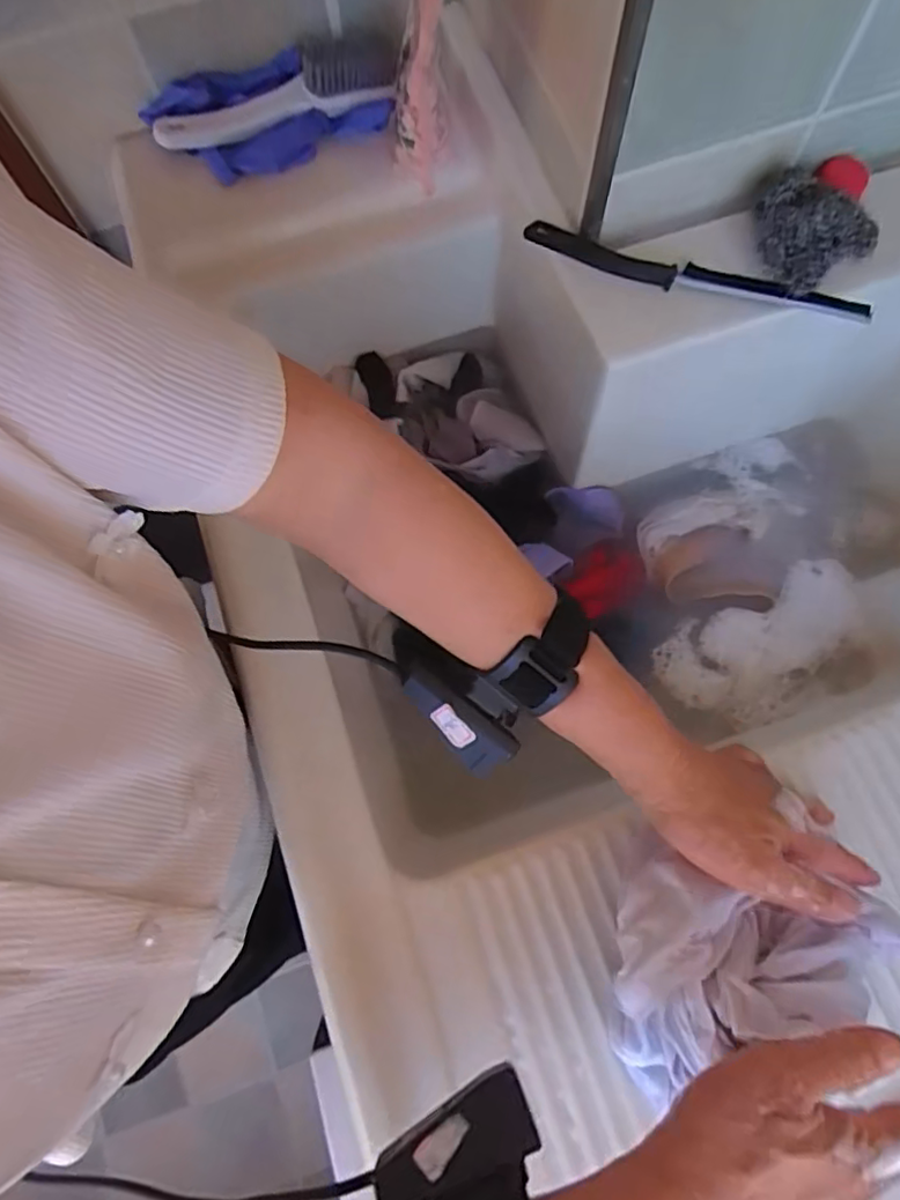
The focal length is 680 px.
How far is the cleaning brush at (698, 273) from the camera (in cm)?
43.2
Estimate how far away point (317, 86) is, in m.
0.467
